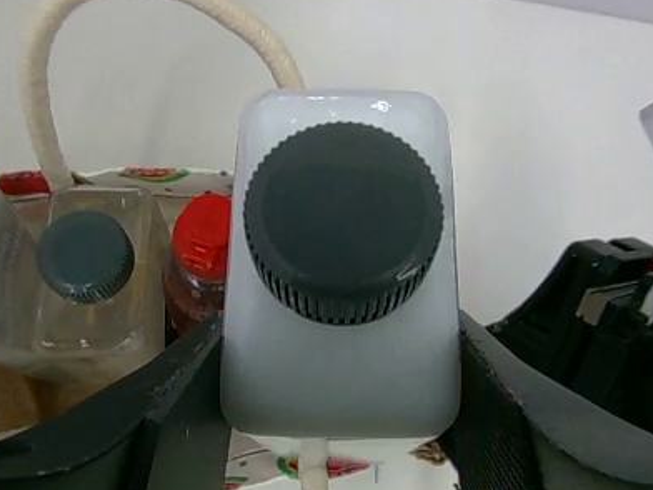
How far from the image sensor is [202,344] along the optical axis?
0.400 ft

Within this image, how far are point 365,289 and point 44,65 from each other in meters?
0.19

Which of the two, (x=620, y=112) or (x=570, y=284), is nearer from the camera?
(x=570, y=284)

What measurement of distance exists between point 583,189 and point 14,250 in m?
0.39

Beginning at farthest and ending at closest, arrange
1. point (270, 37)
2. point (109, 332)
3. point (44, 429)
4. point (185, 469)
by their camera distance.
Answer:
point (109, 332), point (270, 37), point (185, 469), point (44, 429)

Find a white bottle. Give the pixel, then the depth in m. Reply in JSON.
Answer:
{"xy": [342, 260], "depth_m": 0.100}

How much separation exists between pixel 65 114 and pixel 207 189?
224 mm

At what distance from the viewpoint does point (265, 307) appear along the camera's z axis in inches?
4.54

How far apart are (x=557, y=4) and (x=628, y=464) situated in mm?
545

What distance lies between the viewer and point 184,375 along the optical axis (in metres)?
0.10

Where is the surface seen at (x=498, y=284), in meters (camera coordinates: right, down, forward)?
(0.119, 0.027, 0.447)

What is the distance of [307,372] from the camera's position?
115 mm

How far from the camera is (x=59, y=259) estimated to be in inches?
9.70

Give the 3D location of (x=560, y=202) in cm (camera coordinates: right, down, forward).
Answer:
(17.1, -3.1, 47.4)

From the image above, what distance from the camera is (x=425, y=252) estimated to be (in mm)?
102

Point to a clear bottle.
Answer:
[84,280]

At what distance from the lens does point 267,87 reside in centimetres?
49.1

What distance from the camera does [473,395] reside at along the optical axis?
0.12 m

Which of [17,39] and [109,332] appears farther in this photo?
[17,39]
